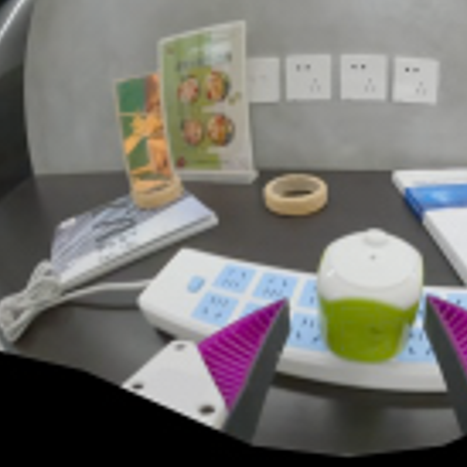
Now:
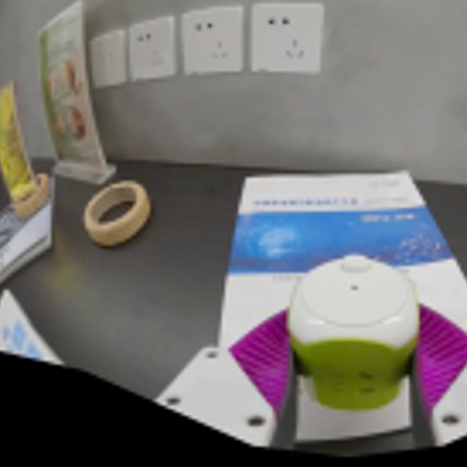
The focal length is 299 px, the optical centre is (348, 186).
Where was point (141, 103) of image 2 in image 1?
[292, 120]
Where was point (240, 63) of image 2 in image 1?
[384, 94]
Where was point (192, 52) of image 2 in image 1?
[348, 84]
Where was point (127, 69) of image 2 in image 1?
[282, 90]
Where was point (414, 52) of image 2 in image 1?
out of view
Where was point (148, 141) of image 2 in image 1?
[293, 151]
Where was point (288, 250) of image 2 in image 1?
[450, 200]
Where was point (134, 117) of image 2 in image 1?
[282, 131]
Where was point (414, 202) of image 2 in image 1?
out of view
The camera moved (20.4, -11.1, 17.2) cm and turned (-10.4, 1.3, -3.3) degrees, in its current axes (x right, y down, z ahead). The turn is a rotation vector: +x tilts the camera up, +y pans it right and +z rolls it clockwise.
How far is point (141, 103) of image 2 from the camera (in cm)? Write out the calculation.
Match in image 1: (292, 120)
Lens distortion: too large to triangulate
Estimated depth ~ 36.1 cm
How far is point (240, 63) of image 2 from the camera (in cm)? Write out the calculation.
Match in image 1: (384, 94)
Lens distortion: too large to triangulate
Estimated depth ~ 33.4 cm
